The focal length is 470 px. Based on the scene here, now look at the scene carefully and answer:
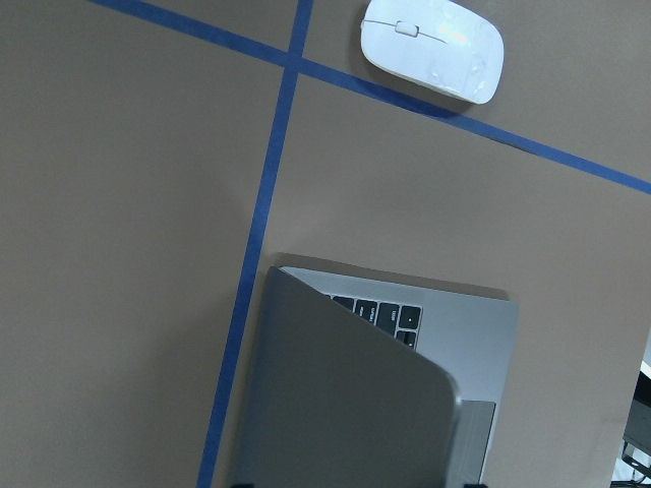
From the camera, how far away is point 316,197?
1.069ft

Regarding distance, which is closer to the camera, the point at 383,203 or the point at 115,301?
the point at 115,301

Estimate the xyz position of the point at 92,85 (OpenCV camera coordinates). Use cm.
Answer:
(-13.5, -9.3, 27.3)

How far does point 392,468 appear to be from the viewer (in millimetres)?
169

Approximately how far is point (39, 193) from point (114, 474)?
18.1cm

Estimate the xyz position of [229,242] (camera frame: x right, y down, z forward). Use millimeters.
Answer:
(-63, -2, 310)

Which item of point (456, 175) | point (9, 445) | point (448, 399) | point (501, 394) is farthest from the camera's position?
point (501, 394)

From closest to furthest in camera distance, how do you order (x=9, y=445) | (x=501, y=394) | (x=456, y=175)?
1. (x=9, y=445)
2. (x=456, y=175)
3. (x=501, y=394)

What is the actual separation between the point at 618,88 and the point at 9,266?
47.3 cm

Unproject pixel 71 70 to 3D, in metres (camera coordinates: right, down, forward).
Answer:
(-0.144, -0.100, 0.268)

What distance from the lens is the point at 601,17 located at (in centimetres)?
38.7

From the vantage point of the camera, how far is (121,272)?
290 mm

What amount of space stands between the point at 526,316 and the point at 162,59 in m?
0.34

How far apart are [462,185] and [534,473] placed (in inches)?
10.63

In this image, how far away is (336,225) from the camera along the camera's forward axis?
333 mm

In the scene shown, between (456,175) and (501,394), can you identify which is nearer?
(456,175)

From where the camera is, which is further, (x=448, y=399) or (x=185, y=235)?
(x=185, y=235)

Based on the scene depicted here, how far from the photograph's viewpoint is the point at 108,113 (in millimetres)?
277

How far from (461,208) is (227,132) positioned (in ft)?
0.60

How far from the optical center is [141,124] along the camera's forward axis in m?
0.28

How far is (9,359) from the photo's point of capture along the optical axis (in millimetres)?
274

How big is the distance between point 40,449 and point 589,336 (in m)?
0.43

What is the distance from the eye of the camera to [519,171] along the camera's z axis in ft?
1.24
